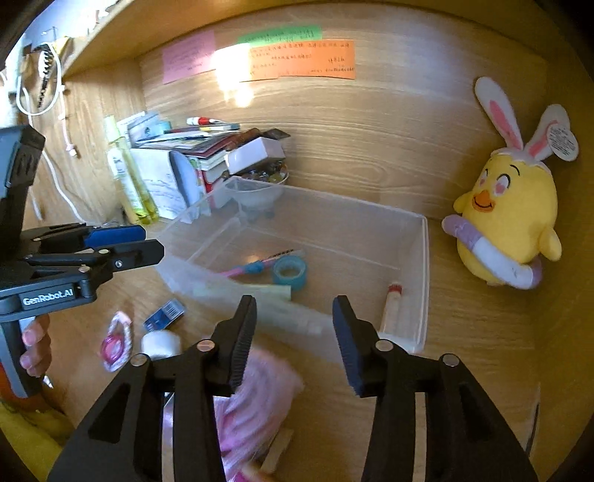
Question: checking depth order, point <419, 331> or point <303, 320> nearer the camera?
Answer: point <419, 331>

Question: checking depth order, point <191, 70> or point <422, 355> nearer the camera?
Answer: point <422, 355>

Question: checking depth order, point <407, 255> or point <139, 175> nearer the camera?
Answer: point <407, 255>

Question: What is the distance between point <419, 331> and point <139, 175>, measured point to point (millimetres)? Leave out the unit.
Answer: 440

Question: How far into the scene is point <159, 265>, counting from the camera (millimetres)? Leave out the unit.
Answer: 215

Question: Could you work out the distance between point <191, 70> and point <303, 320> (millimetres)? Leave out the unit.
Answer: 472

